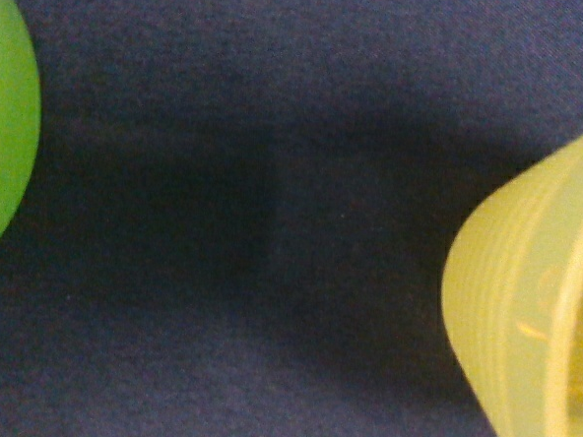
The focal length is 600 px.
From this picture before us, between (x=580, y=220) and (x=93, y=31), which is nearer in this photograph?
(x=580, y=220)

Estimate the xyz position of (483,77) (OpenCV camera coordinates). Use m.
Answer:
(0.044, -0.033, 0.139)

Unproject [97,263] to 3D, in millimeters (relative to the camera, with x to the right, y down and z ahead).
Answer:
(-45, 10, 140)

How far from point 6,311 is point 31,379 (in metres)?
0.017

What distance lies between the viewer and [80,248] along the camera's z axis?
140mm

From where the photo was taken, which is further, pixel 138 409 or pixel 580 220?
pixel 138 409

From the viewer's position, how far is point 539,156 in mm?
139

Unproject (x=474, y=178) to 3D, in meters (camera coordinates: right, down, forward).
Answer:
(0.042, -0.009, 0.139)

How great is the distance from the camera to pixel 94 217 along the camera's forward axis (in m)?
0.140

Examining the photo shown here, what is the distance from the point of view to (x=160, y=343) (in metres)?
0.139

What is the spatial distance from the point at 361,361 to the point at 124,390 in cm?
5.6

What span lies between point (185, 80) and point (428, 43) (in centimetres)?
5.7

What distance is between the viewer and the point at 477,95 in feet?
0.457

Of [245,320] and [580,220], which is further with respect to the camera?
[245,320]

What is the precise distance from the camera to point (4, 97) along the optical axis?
9.9cm

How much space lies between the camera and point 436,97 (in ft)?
0.458

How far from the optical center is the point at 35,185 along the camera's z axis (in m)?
0.140

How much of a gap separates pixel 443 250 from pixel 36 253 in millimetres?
94

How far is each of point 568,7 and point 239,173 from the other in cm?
8.5

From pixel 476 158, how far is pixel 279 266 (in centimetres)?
5.2

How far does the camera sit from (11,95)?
0.102 metres
